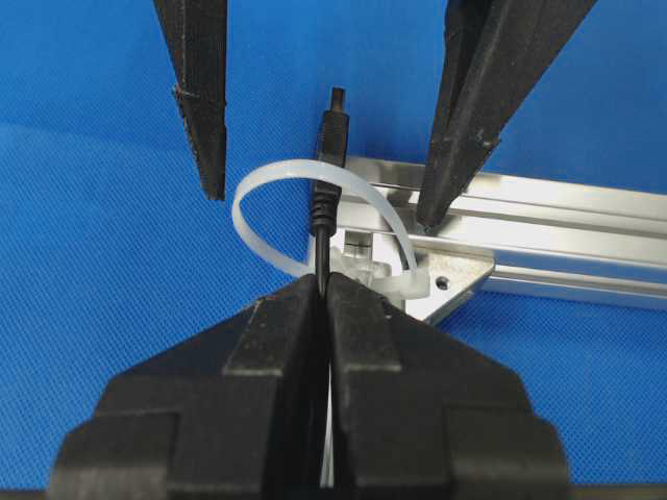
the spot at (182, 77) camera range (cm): 13.9
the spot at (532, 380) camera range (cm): 21.7
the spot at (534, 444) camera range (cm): 7.8
